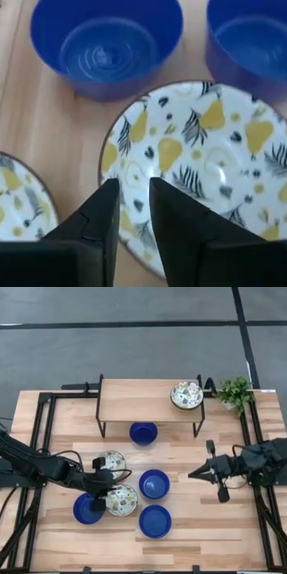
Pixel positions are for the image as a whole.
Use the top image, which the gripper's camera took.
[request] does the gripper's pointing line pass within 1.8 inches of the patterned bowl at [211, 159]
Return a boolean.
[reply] false
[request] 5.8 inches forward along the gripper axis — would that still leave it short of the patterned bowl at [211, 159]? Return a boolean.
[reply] false
